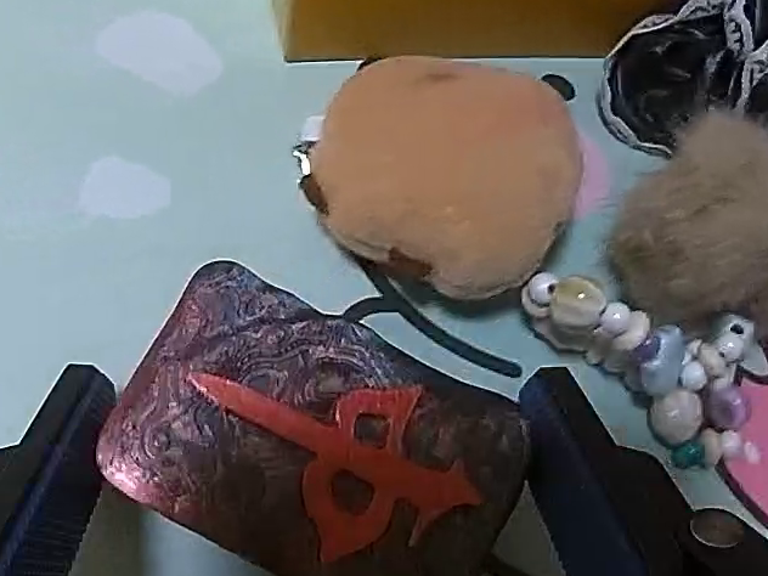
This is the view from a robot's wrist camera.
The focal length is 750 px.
Answer: to be horizontally centred in the photo, the fur pompom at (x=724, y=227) moves left.
The displacement taking the soft plush at (x=440, y=168) to the fur pompom at (x=724, y=227), expressed in the camera's left/right, up/down and forward/back, is 0.050 meters to the right, 0.011 meters down and 0.015 meters back.
